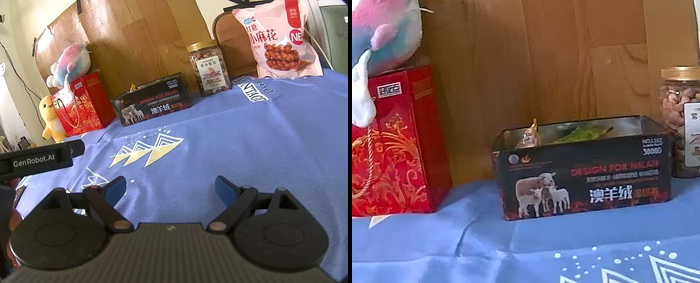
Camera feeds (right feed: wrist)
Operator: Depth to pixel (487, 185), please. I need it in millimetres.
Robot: 512 mm
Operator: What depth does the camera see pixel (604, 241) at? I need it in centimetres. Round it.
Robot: 32 cm
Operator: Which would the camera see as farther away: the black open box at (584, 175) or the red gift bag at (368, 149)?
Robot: the red gift bag
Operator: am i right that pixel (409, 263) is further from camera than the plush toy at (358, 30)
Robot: nope
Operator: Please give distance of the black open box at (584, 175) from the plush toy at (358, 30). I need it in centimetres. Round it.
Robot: 32 cm
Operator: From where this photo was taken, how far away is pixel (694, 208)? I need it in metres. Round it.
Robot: 0.35 m
